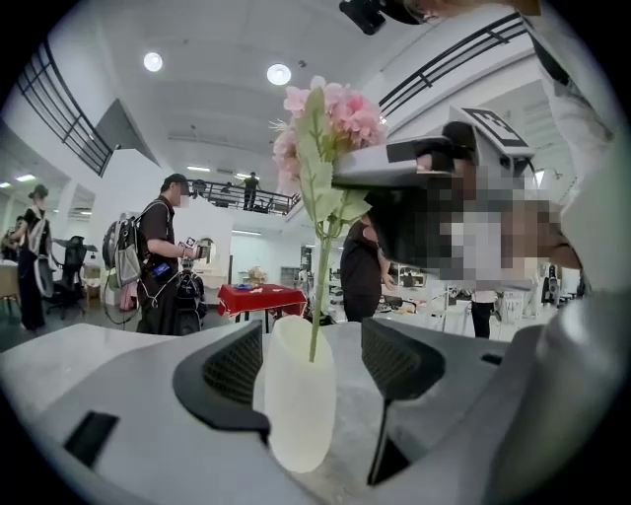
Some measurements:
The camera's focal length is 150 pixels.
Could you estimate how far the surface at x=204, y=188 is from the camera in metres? 4.00 metres
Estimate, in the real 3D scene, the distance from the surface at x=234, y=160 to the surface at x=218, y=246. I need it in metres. 5.14 metres
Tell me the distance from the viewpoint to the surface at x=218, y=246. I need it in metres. 2.82 metres
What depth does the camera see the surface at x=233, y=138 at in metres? 4.58 metres
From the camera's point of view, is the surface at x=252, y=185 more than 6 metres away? no
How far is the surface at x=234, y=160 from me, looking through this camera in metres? 5.65 metres
